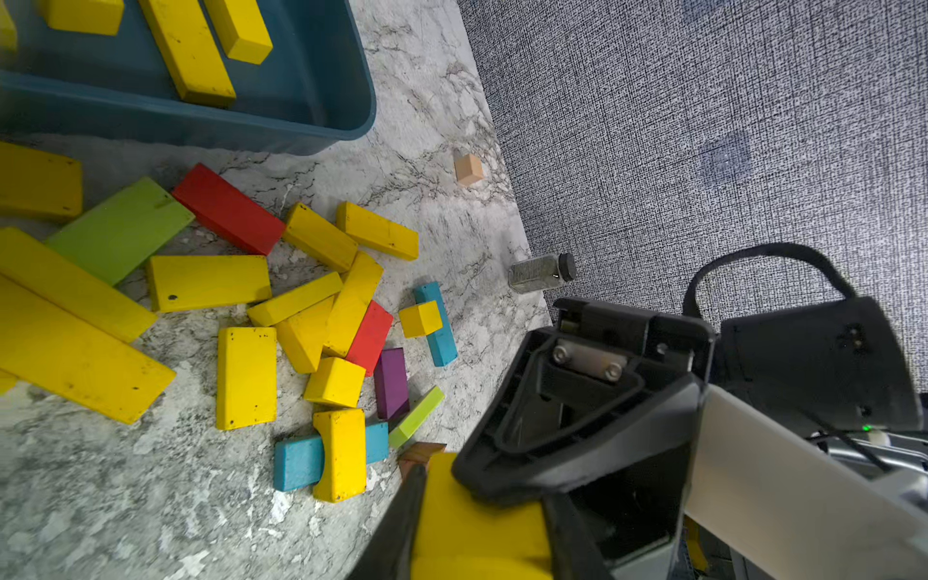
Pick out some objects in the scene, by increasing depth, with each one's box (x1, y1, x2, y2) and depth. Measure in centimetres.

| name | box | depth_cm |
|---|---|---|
| green wooden block | [46, 177, 195, 285] | 16.7 |
| red wooden block | [173, 164, 286, 256] | 20.7 |
| red wooden block | [346, 301, 394, 377] | 28.4 |
| blue plastic bin | [0, 0, 376, 155] | 28.5 |
| purple wooden block | [374, 348, 410, 420] | 29.8 |
| blue wooden block | [414, 282, 458, 367] | 36.8 |

